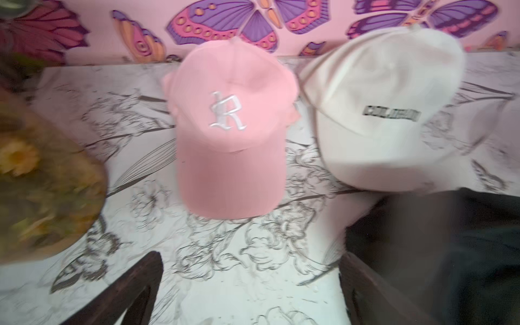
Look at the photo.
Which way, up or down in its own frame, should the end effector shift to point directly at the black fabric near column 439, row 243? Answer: To aim directly at the black fabric near column 439, row 243, the end effector must shift, in its own frame, down.
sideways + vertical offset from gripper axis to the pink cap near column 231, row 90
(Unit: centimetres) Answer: The move is 2.2cm to the left and 6.0cm up.
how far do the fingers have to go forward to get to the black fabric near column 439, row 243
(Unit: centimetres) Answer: 5.8cm ahead.
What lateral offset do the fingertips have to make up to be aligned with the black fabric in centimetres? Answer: 17.8cm to the right to line up with the black fabric.
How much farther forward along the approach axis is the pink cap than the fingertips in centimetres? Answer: Approx. 15.0cm.
